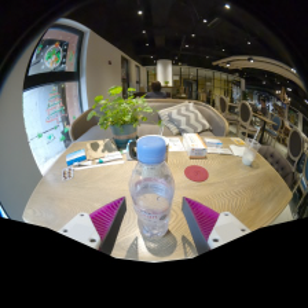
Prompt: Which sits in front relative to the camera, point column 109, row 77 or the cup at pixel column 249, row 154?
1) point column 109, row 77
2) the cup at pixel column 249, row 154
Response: 2

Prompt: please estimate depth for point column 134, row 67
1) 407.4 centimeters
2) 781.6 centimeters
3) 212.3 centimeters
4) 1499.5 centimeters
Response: 1

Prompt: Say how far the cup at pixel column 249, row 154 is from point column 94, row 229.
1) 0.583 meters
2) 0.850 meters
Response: 1

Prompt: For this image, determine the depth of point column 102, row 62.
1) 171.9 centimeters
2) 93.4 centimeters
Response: 1

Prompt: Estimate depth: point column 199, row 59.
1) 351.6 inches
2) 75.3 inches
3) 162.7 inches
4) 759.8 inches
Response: 3

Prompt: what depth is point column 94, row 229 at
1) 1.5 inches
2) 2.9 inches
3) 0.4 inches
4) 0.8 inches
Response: 2

